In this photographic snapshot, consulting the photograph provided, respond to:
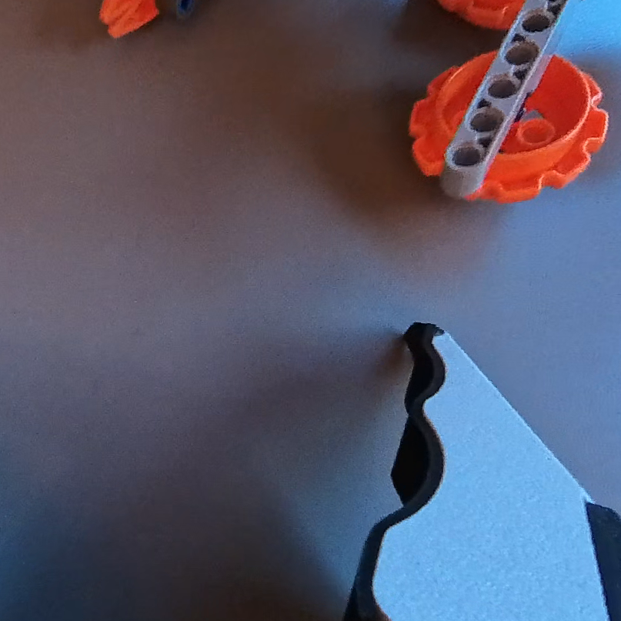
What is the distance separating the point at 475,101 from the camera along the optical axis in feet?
0.44

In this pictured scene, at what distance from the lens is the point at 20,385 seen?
132 millimetres

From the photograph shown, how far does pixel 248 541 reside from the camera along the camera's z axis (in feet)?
0.43

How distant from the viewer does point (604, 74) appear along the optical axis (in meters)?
0.19

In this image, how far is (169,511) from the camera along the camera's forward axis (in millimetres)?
130

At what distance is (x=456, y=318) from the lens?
0.16m

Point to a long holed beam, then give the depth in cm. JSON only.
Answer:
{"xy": [528, 46], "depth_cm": 14.0}
